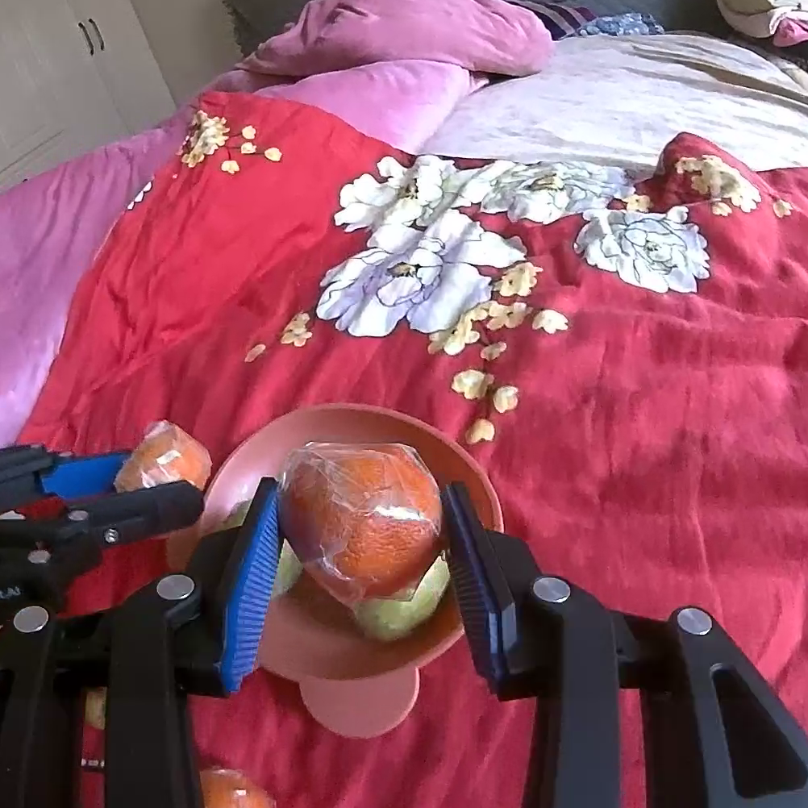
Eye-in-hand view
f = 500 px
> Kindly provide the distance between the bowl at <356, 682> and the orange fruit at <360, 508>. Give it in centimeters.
11.1 centimeters
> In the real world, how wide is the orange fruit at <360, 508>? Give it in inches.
1.4 inches
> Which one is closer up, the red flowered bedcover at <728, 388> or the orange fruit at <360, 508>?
the orange fruit
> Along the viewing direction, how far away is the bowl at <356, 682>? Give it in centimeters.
16.4 centimeters
